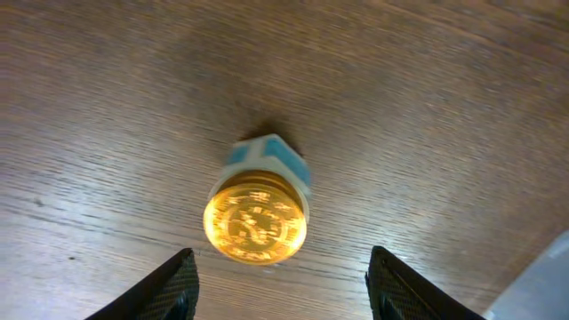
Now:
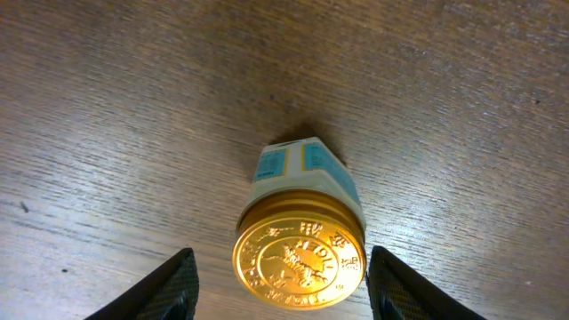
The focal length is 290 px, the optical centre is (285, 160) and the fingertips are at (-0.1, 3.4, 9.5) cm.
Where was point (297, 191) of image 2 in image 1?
[252, 171]
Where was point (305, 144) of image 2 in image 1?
[266, 139]
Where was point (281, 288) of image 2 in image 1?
[243, 246]
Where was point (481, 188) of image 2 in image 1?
[414, 172]
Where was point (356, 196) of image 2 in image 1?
[306, 177]
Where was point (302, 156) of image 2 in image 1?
[262, 148]
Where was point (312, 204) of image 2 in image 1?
[262, 179]
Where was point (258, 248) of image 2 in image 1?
[223, 214]
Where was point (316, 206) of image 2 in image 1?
[265, 180]
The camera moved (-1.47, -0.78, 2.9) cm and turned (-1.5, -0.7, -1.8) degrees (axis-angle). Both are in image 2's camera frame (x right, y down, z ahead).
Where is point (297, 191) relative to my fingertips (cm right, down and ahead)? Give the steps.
In image 1: (252, 171)
Lens distortion: small
With the camera's turn undone = (252, 171) rotated by (1.5, 0.7, 1.8) degrees = (255, 162)
Disparity in x = 255 - 297 = -42 px
Pixels from centre = 255 - 285 = -30 px
Depth = (focal length * move right - pixels from centre * move ahead) / disparity = (290 * (-1.47) - (-30) * 2.9) / (-42) = (-426.3 - (-87)) / (-42) = -339.3 / (-42) = 8.1 cm
Right of the camera = (x - centre x) * depth / focal length = (297 - 285) * 8.1 / 290 = 0.3 cm
Down from the camera = (y - centre y) * depth / focal length = (191 - 160) * 8.1 / 290 = 0.9 cm
Offset = (right, down, depth) - fingertips = (0.3, 0.9, 8.1) - (-0.1, 3.4, 9.5) = (0.4, -2.5, -1.4) cm
Between the fingers? no
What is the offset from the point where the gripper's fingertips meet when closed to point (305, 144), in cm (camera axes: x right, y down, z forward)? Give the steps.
In image 1: (266, 139)
Lens distortion: small
With the camera's turn undone = (266, 139) rotated by (1.5, 0.7, 1.8) degrees = (270, 131)
Disparity in x = 270 - 305 = -35 px
Pixels from centre = 270 - 285 = -15 px
Depth = (focal length * move right - pixels from centre * move ahead) / disparity = (290 * (-1.47) - (-15) * 2.9) / (-35) = (-426.3 - (-43.5)) / (-35) = -382.8 / (-35) = 10.9 cm
Right of the camera = (x - centre x) * depth / focal length = (305 - 285) * 10.9 / 290 = 0.8 cm
Down from the camera = (y - centre y) * depth / focal length = (144 - 160) * 10.9 / 290 = -0.6 cm
Offset = (right, down, depth) - fingertips = (0.8, -0.6, 10.9) - (-0.1, 3.4, 9.5) = (0.9, -4.0, 1.4) cm
Between the fingers? no
